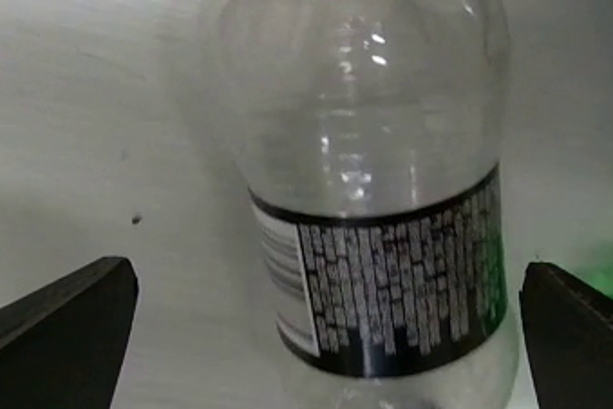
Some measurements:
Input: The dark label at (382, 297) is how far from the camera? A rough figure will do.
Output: about 14 cm
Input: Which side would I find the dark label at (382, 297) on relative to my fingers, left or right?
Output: right
